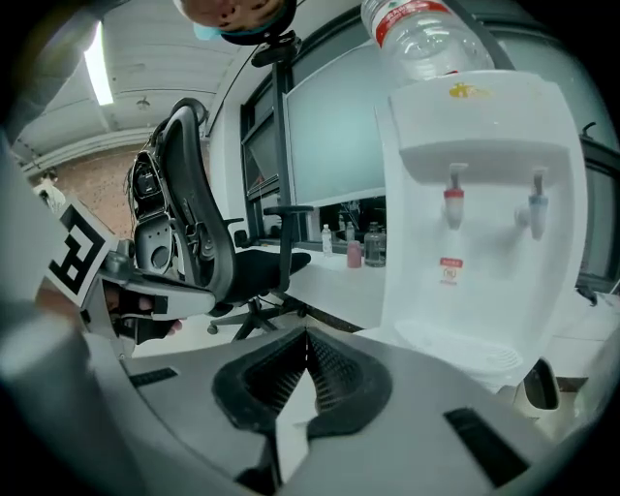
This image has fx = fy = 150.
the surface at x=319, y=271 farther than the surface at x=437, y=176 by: 634 mm
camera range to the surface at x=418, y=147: 138 mm
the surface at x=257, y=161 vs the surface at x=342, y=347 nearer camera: The surface at x=342, y=347
